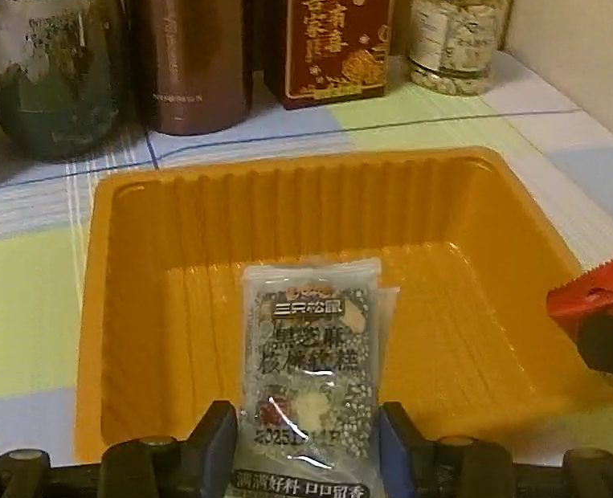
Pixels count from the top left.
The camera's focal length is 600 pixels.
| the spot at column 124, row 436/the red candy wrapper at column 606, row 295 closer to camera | The red candy wrapper at column 606, row 295 |
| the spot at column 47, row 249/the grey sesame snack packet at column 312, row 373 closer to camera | The grey sesame snack packet at column 312, row 373 |
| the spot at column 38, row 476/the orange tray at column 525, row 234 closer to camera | The spot at column 38, row 476 |
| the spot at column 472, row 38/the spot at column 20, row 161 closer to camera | The spot at column 20, row 161 |
